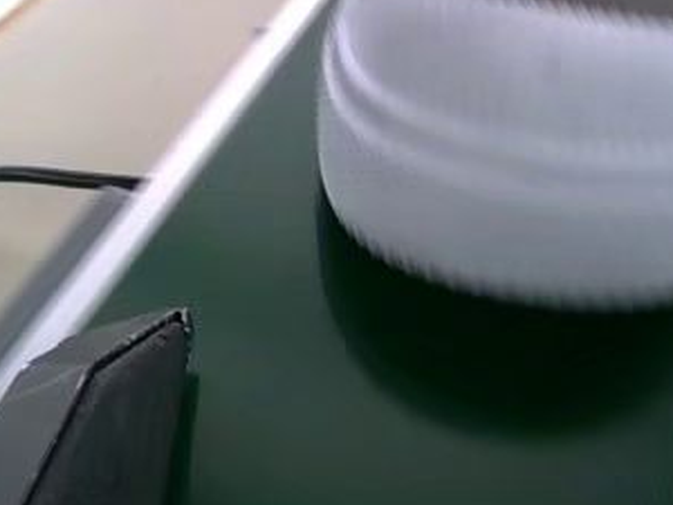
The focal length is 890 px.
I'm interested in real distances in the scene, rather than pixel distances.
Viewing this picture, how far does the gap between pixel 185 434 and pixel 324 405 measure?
1.7 centimetres

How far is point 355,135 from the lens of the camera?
0.12 metres

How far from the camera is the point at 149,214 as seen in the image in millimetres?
135

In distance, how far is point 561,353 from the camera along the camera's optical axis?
0.11 m

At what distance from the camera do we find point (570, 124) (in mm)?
102

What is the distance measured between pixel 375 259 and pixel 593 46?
0.131ft

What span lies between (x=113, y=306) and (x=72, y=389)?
0.05 m

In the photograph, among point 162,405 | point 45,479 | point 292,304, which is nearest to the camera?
point 45,479

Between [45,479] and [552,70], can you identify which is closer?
[45,479]

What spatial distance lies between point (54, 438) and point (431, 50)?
2.47 inches

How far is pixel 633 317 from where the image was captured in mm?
113

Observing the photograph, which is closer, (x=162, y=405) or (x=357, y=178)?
(x=162, y=405)

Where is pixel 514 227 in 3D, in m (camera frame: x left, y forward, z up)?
(-0.022, 0.110, 0.003)

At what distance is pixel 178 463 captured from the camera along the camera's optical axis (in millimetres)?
104

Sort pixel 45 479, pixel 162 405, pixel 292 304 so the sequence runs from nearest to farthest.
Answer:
pixel 45 479, pixel 162 405, pixel 292 304

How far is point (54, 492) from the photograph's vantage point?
0.07 m

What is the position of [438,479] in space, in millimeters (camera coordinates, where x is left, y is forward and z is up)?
(-11, 97, -25)

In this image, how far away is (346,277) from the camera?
0.12m

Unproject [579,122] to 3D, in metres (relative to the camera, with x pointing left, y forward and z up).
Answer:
(-0.028, 0.101, 0.015)

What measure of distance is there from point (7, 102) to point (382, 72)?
180mm

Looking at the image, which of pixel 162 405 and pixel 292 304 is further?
pixel 292 304

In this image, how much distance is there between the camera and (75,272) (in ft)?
0.42
